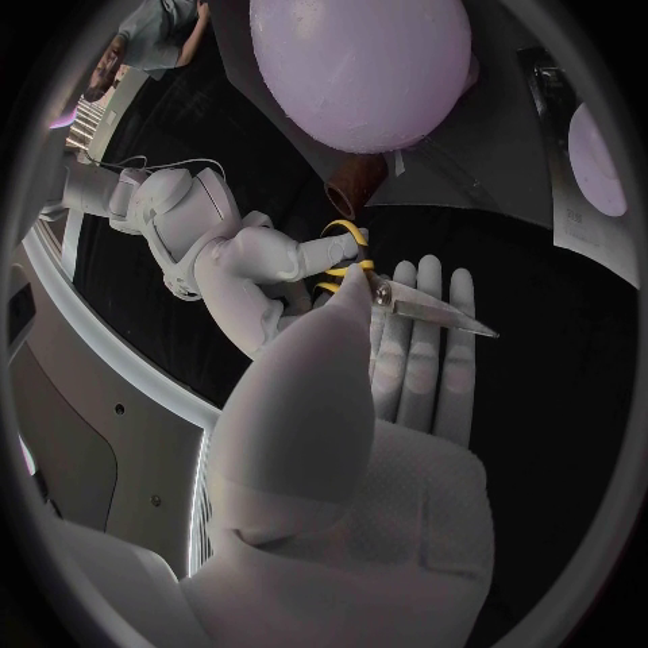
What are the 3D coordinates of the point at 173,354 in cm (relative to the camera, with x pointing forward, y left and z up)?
(115.2, 121.8, -19.3)

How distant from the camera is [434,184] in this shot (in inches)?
8.93

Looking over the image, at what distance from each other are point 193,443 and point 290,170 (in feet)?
5.588

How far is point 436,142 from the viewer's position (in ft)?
0.550

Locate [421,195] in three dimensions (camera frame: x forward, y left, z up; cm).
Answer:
(26.9, -16.9, 18.4)

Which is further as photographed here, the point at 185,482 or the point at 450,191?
the point at 185,482

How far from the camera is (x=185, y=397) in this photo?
121.0 centimetres

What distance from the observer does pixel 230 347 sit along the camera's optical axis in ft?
4.334

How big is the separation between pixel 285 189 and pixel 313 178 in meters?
0.193

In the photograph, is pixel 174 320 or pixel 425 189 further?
pixel 174 320

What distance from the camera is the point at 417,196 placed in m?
0.281

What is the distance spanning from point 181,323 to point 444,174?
5.145 feet

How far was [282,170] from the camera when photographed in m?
0.961

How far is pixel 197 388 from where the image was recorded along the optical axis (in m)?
1.319

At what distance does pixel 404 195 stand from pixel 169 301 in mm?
1497

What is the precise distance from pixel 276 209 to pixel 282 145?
13.18 inches

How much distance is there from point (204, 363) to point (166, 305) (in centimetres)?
47.4

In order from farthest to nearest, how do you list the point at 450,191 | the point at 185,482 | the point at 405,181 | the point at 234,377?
the point at 234,377 > the point at 185,482 > the point at 405,181 > the point at 450,191

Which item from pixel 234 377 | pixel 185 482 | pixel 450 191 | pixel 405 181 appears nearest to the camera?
pixel 450 191

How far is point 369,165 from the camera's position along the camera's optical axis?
0.287 metres

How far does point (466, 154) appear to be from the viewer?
0.469 feet

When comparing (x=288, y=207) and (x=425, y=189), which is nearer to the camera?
(x=425, y=189)

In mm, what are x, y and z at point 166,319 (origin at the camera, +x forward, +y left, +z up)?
(1066, 1197, 29)
